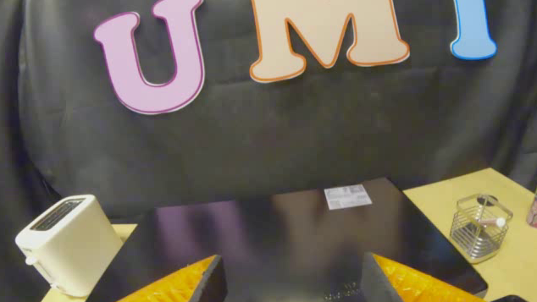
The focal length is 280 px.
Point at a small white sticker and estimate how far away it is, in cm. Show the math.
Location: (347, 197)
Endpoints: (326, 200), (367, 194)
Size in the image = sqrt((367 - 326)^2 + (200 - 194)^2) = 41 px
True size ≈ 4.7 cm
Depth = focal length * true size / size in the image = 280 * 4.7 / 41 = 32.1 cm
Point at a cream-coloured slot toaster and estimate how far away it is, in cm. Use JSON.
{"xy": [68, 242], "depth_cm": 33.0}
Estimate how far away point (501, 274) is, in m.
0.31
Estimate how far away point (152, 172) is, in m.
0.62
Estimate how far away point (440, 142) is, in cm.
64.0
